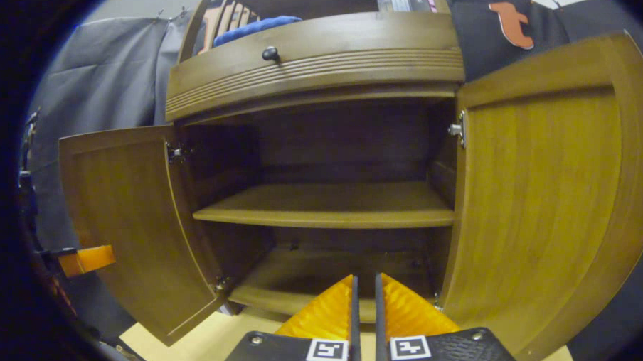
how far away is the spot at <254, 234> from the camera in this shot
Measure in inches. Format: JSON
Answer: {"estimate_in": 26.2}
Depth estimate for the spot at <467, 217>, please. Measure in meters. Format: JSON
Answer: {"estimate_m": 0.272}
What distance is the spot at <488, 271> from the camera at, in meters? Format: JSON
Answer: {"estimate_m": 0.194}
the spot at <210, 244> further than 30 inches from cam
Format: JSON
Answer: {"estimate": false}
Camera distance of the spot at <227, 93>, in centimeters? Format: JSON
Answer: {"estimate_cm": 33.0}
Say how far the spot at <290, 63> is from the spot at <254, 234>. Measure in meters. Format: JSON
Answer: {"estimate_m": 0.551}
